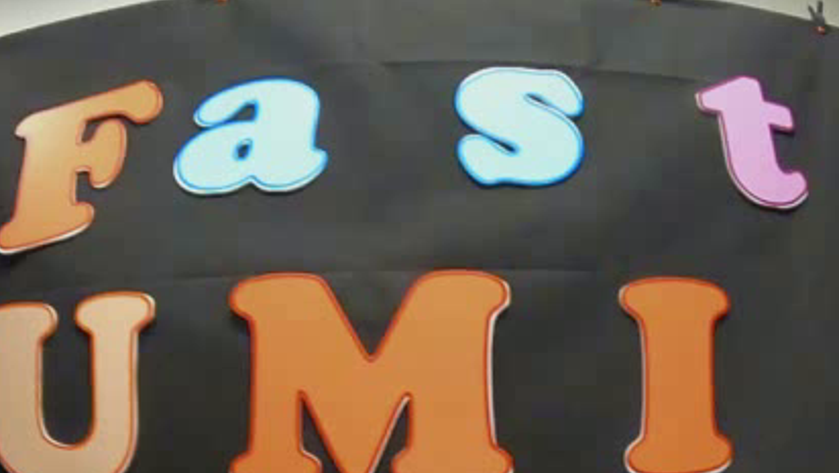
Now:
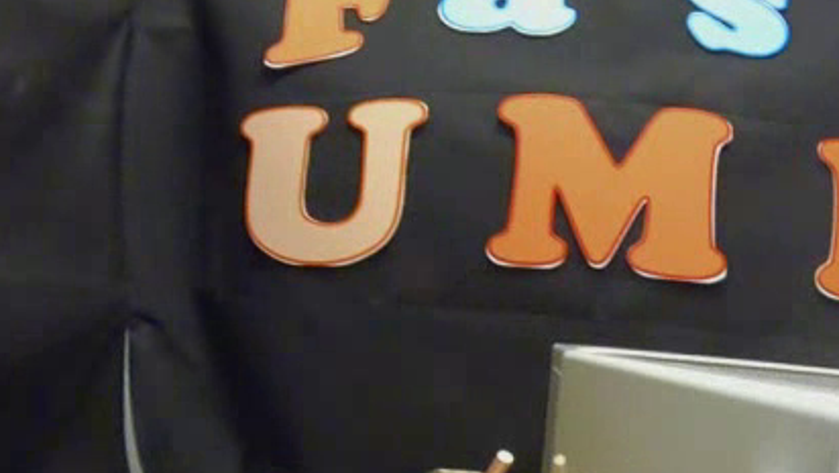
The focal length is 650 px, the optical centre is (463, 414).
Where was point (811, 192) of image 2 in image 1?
[613, 352]
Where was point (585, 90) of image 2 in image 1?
[332, 260]
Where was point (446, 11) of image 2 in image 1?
[183, 167]
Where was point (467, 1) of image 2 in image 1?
[206, 151]
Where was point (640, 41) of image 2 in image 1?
[401, 184]
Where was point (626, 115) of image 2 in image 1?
[379, 288]
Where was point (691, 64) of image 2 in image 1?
[460, 206]
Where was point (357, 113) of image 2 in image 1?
[83, 311]
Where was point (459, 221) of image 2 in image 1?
[200, 439]
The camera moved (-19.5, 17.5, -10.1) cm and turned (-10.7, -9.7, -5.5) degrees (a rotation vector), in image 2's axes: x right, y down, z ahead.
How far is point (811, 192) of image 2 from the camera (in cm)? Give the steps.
Match in image 1: (613, 352)
Lens distortion: too large to triangulate
Estimated depth ≈ 87.7 cm
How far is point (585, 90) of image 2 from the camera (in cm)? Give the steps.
Match in image 1: (332, 260)
Lens distortion: too large to triangulate
Estimated depth ≈ 89.0 cm
